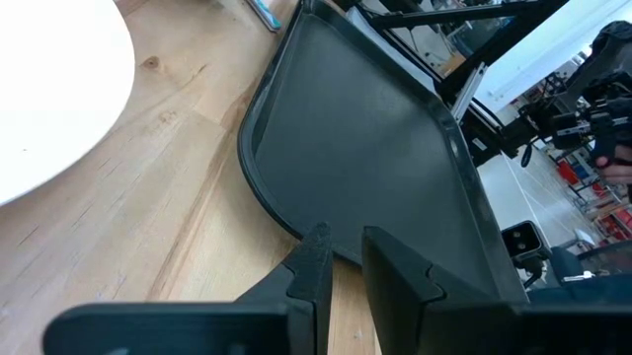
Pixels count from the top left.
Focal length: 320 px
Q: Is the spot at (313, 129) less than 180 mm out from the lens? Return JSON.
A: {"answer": false}
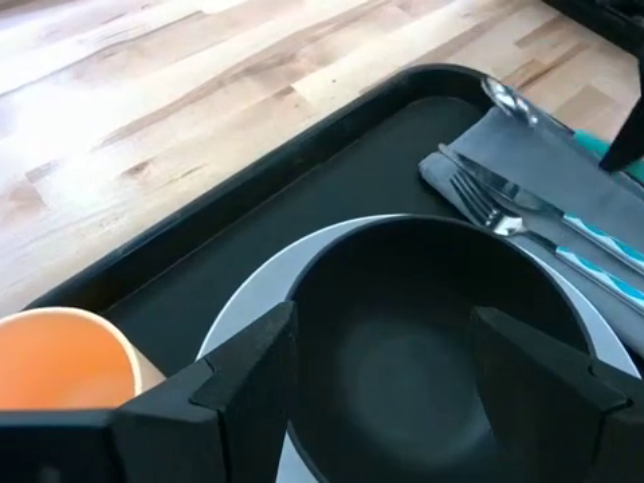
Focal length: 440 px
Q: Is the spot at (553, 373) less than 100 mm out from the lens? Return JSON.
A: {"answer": true}
